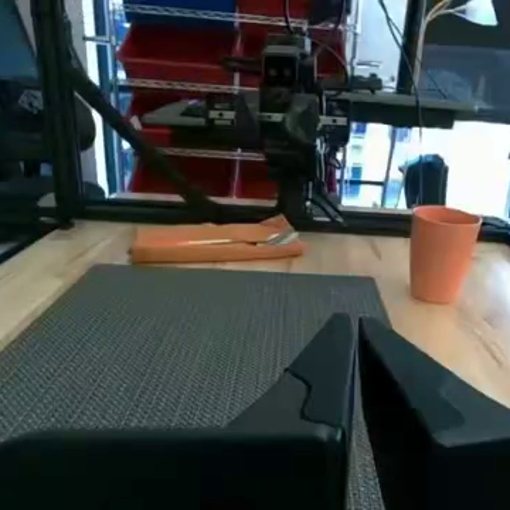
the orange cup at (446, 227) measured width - 69 mm
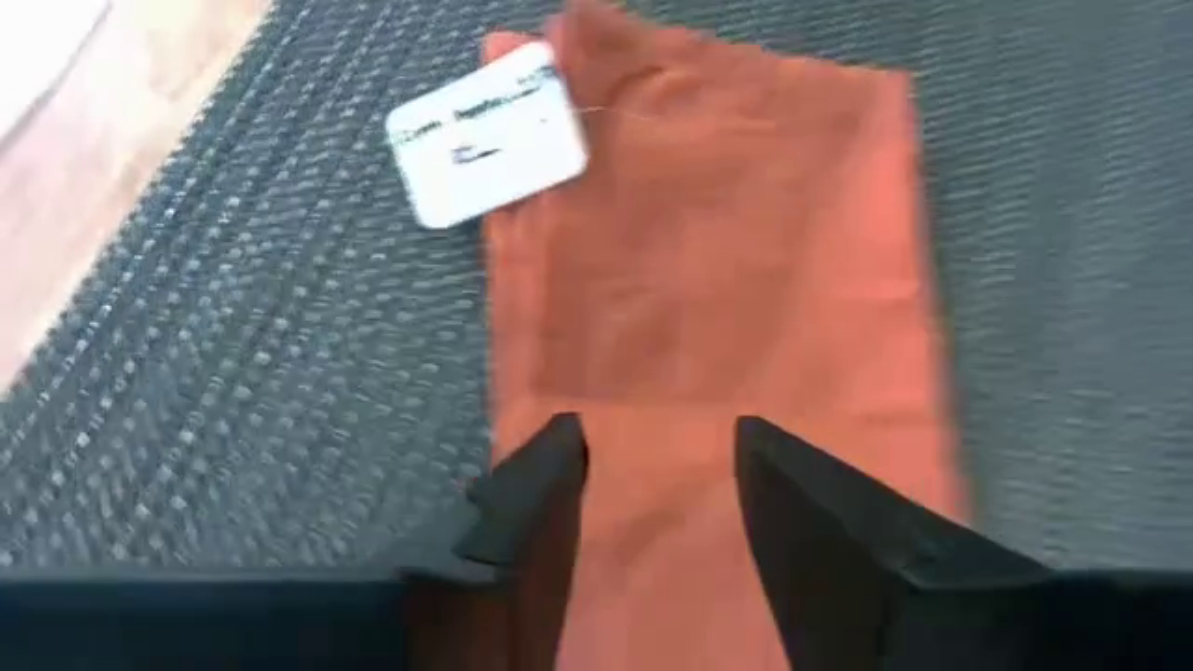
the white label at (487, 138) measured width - 52 mm
